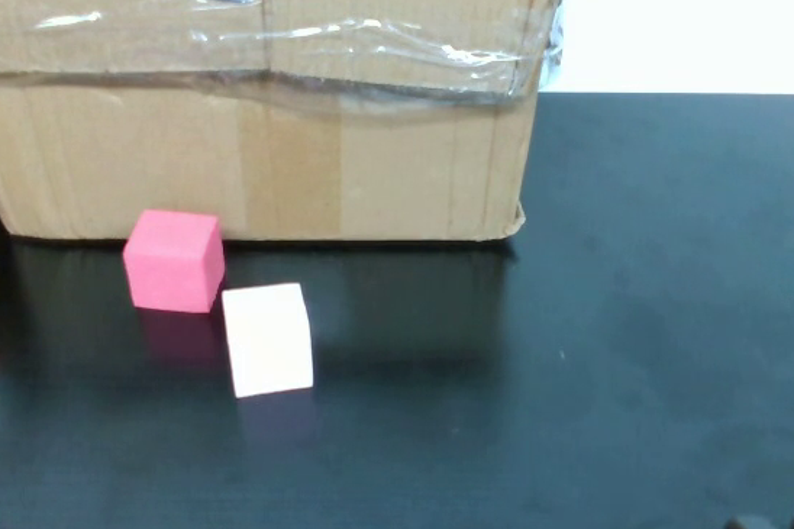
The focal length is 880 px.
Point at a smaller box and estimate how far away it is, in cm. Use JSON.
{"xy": [173, 252], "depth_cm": 44.2}
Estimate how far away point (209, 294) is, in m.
0.460
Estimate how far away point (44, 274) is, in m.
0.472
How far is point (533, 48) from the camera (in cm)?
42.7
